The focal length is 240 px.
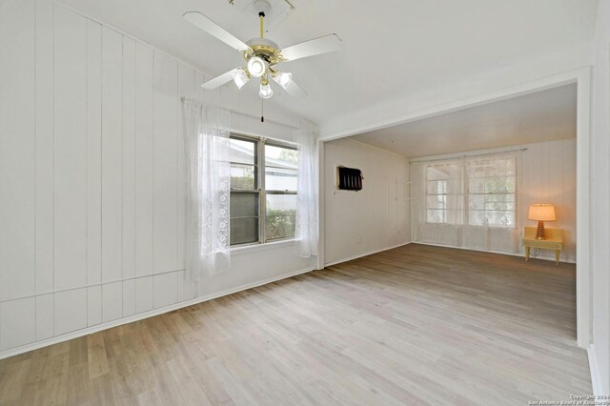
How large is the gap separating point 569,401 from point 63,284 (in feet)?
13.1

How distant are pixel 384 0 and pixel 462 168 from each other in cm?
543

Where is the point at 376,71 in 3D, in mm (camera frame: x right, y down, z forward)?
(822, -1518, 2787)

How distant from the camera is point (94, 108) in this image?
2387 millimetres

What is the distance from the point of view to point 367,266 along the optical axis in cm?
465

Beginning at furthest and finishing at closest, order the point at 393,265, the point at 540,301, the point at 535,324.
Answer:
the point at 393,265 → the point at 540,301 → the point at 535,324

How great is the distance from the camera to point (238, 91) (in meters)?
3.38

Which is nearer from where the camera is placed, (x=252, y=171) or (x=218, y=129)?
(x=218, y=129)

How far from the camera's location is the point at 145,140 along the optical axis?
2682 mm

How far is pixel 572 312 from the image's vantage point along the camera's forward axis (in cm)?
266

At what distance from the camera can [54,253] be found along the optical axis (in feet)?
7.18

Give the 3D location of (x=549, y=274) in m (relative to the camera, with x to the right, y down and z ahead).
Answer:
(4.03, 1.19, 3.96)

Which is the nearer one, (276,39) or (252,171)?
(276,39)

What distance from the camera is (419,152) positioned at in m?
6.41

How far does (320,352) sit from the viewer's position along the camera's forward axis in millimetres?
2021

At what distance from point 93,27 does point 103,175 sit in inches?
57.6

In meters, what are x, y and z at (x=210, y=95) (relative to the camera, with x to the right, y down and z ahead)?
(-1.23, -1.39, 3.13)

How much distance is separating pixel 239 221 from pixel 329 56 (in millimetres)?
2431

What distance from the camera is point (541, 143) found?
5098 millimetres

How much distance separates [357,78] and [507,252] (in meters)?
5.43

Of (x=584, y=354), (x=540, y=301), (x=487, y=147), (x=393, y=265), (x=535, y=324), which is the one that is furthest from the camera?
(x=487, y=147)

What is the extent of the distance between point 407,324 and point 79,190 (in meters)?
3.49

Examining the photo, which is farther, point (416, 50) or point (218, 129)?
point (218, 129)
